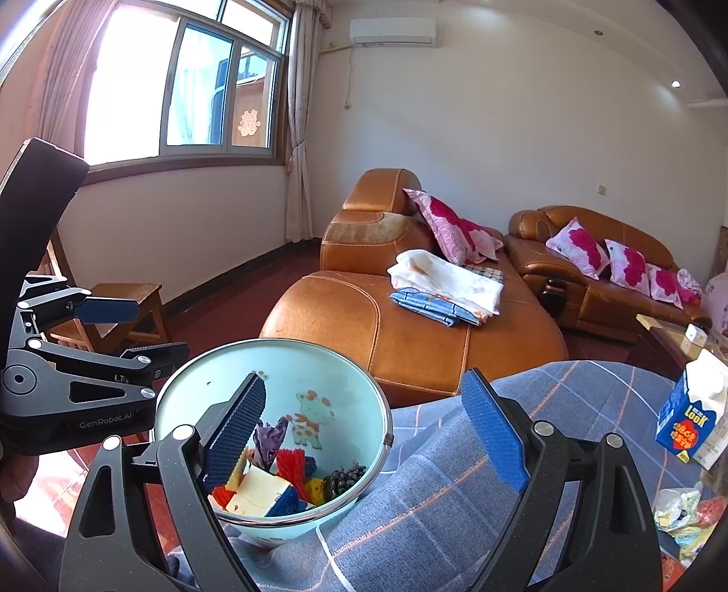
Compute the depth of the blue checked tablecloth located at (432, 501) in camera coordinates. Tell me briefly. I'd say 0.5 feet.
Less than 8 feet from the camera: is that where the point at (494, 268) is? True or false? True
I'd like the distance from the camera to the point at (560, 242). Tell me briefly. Looks like 5.5 feet.
So how far away from us is the point at (318, 134) in this picture? Tell me briefly. It's 7.8 feet away.
Need depth of the point at (312, 205) from the camera. Tell me briefly. I'd say 8.7 feet.
